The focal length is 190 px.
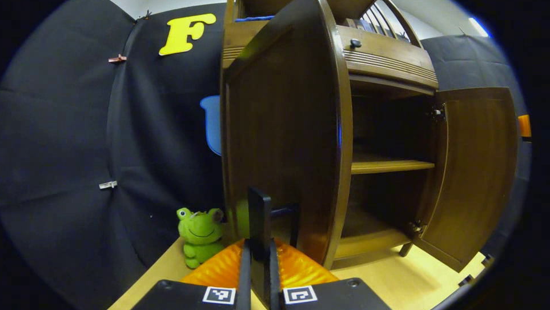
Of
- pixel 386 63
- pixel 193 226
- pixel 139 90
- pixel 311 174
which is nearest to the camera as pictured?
pixel 311 174

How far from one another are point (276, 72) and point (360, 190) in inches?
29.24

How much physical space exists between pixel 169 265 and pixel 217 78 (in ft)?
2.855

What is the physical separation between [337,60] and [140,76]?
3.191 ft

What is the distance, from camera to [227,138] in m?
0.360

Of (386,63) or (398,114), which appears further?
(398,114)

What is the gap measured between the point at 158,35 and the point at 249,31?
78.6cm

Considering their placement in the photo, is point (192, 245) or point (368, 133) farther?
point (368, 133)

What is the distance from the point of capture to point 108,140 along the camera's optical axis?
60.0cm

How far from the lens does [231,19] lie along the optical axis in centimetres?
34.0

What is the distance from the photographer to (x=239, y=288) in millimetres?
65

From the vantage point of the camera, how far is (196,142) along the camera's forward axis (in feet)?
2.505

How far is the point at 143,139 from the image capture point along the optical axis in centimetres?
71.0

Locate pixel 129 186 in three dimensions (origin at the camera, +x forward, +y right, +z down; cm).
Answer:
(69.3, -72.6, 18.0)

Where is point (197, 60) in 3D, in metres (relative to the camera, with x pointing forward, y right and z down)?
(0.701, -0.351, -0.508)

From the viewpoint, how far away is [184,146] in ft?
2.491

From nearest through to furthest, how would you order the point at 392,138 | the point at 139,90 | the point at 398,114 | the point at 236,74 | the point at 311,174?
the point at 311,174, the point at 236,74, the point at 398,114, the point at 392,138, the point at 139,90

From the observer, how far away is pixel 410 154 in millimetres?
478

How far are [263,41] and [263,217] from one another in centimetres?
20.6

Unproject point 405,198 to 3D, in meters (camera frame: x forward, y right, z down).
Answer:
(0.499, 0.459, 0.168)

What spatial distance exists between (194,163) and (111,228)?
2.018 feet

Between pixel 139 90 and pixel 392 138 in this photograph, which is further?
pixel 139 90

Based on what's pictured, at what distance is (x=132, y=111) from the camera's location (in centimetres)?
67.0
